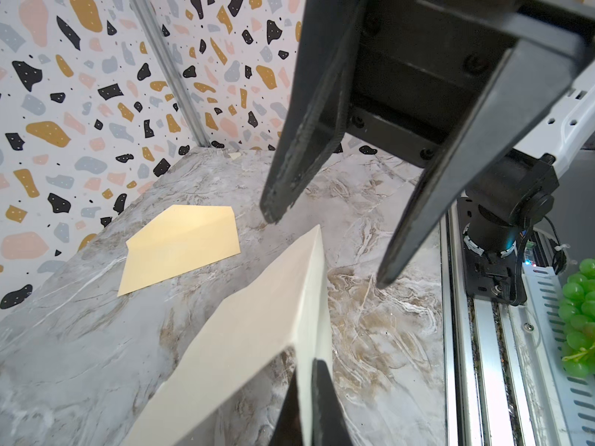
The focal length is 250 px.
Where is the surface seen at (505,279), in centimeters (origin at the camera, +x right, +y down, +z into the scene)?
(29.3, 7.4, 32.7)

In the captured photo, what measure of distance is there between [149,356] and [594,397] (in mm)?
538

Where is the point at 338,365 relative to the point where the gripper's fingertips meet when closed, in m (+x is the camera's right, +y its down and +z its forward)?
(0.048, 0.114, 0.213)

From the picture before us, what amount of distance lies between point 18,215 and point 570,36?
730mm

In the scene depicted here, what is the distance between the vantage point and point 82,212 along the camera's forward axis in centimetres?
58.6

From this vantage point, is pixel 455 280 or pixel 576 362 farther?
pixel 455 280

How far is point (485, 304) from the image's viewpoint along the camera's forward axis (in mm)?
322

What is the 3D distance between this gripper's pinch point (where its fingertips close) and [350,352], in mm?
252

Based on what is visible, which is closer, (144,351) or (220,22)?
(144,351)

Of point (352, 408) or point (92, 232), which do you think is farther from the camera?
point (92, 232)

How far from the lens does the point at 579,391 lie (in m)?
0.24

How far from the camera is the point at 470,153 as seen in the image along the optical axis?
0.07 meters

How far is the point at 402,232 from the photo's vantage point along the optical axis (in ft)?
0.26

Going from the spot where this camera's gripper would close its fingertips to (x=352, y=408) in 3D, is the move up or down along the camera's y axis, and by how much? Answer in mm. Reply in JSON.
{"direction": "down", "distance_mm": 142}

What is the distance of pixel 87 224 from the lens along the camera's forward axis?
59.7 cm

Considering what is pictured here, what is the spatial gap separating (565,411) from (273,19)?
775 millimetres

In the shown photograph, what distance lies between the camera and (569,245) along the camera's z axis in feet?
1.15

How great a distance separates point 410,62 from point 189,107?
826mm

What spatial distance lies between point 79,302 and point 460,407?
60.1 centimetres

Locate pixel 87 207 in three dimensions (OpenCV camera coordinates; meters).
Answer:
(-0.465, -0.031, 0.592)

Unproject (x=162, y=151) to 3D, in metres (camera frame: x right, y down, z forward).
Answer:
(-0.379, -0.187, 0.747)

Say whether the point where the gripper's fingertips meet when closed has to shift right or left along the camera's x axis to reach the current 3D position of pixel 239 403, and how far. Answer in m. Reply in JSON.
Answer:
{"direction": "left", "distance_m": 0.074}

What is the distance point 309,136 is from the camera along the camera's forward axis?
0.294ft

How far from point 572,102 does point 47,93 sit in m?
0.82

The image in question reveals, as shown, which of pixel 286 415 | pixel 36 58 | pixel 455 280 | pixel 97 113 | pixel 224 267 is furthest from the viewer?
pixel 97 113

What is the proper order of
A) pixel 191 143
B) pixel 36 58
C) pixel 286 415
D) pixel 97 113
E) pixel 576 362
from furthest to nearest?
1. pixel 191 143
2. pixel 97 113
3. pixel 36 58
4. pixel 576 362
5. pixel 286 415

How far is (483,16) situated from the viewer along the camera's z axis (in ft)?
0.25
